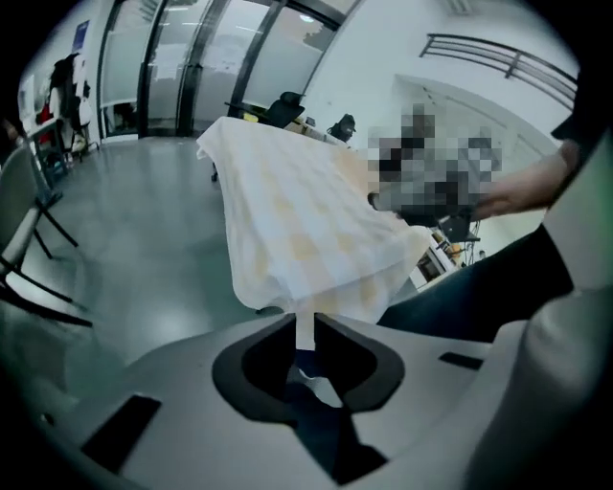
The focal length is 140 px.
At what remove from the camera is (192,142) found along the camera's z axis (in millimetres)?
1603

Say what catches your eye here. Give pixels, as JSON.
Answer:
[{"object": "tablecloth", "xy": [297, 230]}]

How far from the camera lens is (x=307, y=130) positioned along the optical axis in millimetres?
1754

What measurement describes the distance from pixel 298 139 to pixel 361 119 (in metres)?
2.613

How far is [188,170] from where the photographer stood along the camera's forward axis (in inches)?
47.66

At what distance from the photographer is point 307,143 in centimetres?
48.0

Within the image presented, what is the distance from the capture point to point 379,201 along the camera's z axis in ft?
0.638

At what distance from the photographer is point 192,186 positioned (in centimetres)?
111.1

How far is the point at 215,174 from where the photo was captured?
49.00 inches

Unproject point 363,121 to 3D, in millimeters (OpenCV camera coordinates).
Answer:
(1041, -2233, 2040)

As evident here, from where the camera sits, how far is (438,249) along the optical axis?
52.37 inches

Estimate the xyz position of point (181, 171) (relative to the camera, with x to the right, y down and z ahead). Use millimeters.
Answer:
(-1327, -776, 1163)

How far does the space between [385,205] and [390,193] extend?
0.71 inches
